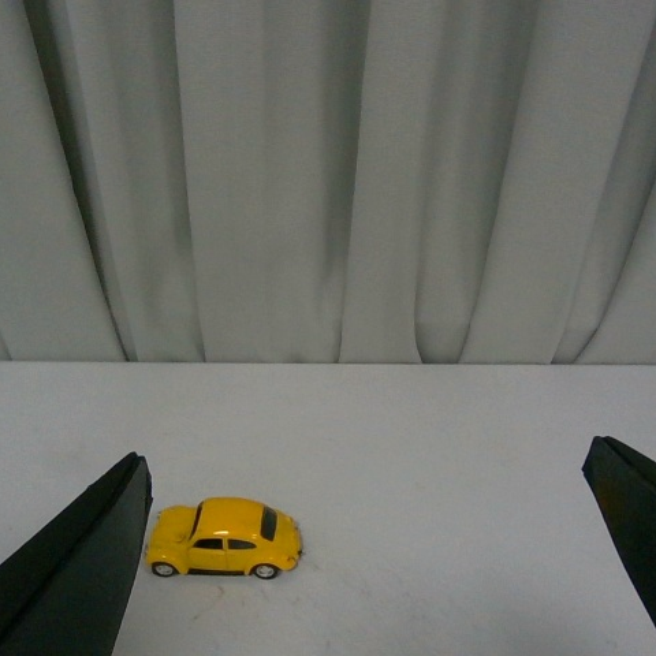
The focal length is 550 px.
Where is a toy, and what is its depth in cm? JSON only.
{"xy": [226, 536], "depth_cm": 35.9}
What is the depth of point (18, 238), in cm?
51.9
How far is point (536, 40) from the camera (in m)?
0.403
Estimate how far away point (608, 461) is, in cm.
9.1
